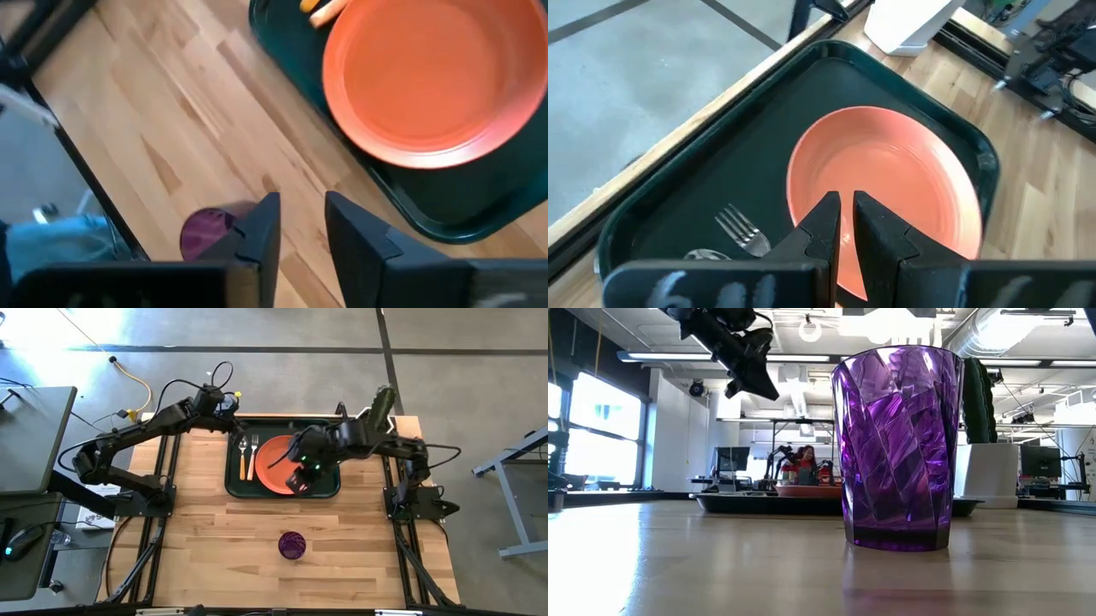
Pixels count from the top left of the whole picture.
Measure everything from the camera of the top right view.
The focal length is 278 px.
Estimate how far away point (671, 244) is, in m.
0.277
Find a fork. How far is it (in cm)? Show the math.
Location: (740, 230)
Edge pixels: (735, 241), (752, 224)
Size in pixels = √((752 - 735)² + (241 - 224)²) = 24 px
Actual size ≈ 2.5 cm
Depth = focal length · actual size / size in pixels = 278 · 2.5 / 24 = 29.0 cm
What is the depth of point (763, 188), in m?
0.331
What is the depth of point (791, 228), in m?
0.317
